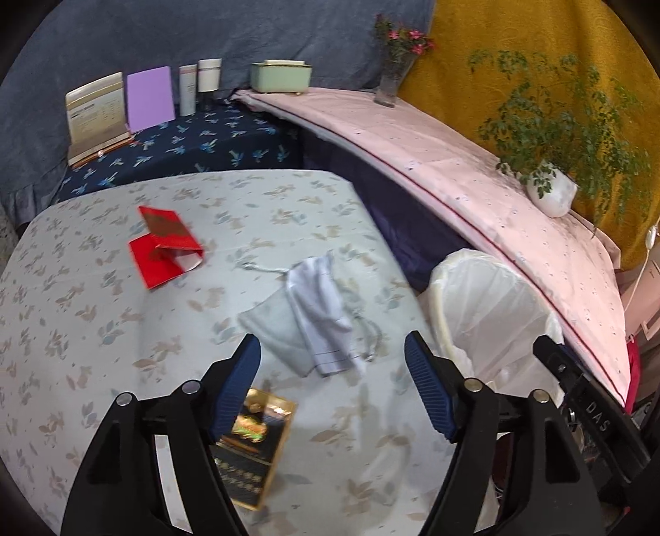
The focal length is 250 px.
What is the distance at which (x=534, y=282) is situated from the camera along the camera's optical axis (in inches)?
12.09

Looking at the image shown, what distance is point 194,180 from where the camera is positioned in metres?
0.35

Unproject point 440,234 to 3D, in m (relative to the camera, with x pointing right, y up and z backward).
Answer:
(0.250, 0.077, -0.541)

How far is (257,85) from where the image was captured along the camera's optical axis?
0.67 meters

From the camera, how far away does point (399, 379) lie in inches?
7.93

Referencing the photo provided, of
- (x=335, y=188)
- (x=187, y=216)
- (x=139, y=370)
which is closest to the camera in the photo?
(x=139, y=370)

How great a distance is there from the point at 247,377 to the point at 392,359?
156 mm

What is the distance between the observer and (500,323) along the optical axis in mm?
363

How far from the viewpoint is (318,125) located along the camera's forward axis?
529mm

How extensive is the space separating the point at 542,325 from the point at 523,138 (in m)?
0.46

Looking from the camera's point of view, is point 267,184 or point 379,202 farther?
point 379,202

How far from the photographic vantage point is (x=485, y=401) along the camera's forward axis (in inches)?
2.36

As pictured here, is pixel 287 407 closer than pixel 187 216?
Yes

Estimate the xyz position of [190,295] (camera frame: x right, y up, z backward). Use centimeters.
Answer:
(-13.7, -2.7, -22.0)

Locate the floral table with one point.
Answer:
[83, 297]

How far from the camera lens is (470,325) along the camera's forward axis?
41.1 cm

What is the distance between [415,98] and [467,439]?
4.199 ft

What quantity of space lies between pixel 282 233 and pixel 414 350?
0.765 ft
